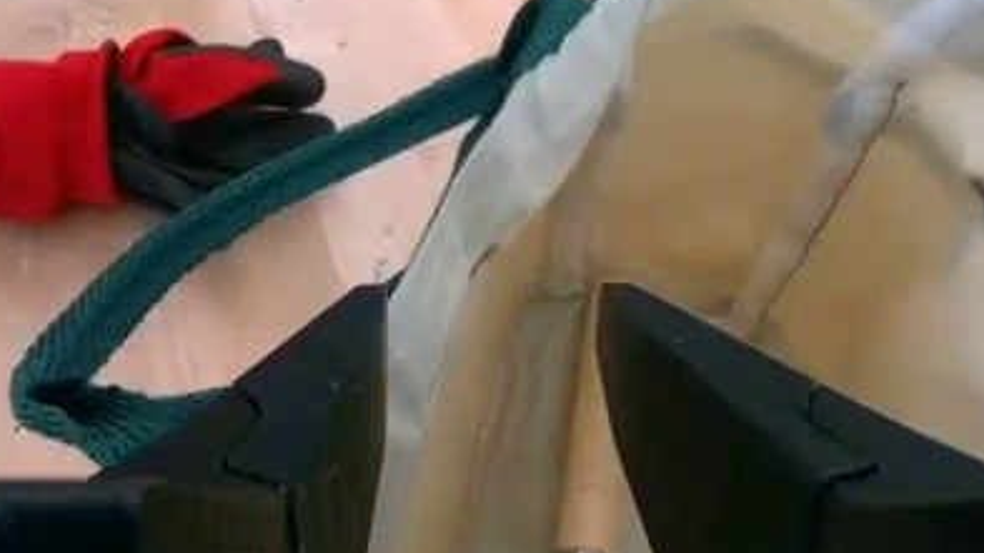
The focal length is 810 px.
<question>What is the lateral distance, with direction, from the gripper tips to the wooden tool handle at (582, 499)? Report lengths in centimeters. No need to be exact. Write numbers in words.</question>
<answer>four centimetres right</answer>
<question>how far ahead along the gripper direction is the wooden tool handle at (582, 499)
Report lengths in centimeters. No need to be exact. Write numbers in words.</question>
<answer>eight centimetres</answer>
